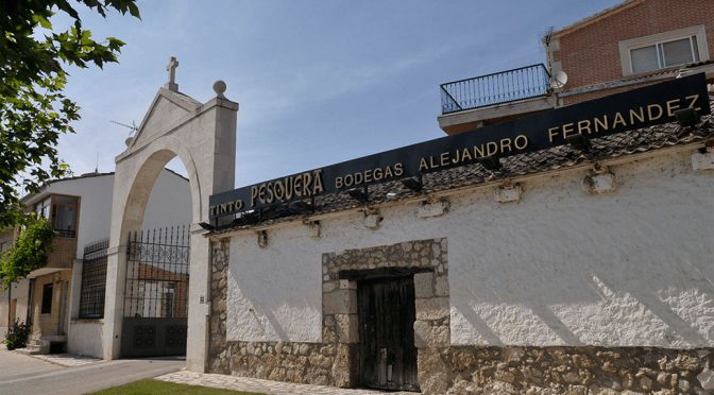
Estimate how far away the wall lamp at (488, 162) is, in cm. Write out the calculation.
Endpoints: (479, 163), (501, 163)
Real size ≈ 29.8 cm
Apparent size = 501 - 479 = 22 px
Focal length ≈ 570 px
Distance = focal length * real size / apparent size = 570 * 29.8 / 22 = 772.1 cm
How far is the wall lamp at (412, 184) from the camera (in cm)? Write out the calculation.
Endpoints: (402, 183), (423, 183)
Real size ≈ 31.5 cm
Apparent size = 423 - 402 = 21 px
Distance = focal length * real size / apparent size = 570 * 31.5 / 21 = 855.0 cm
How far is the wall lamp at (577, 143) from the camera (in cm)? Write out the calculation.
Endpoints: (567, 138), (591, 148)
Real size ≈ 32.6 cm
Apparent size = sqrt((591 - 567)^2 + (148 - 138)^2) = 26 px
Distance = focal length * real size / apparent size = 570 * 32.6 / 26 = 714.7 cm
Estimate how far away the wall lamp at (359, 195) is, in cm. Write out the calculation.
Endpoints: (346, 193), (368, 193)
Real size ≈ 36.9 cm
Apparent size = 368 - 346 = 22 px
Distance = focal length * real size / apparent size = 570 * 36.9 / 22 = 956.0 cm
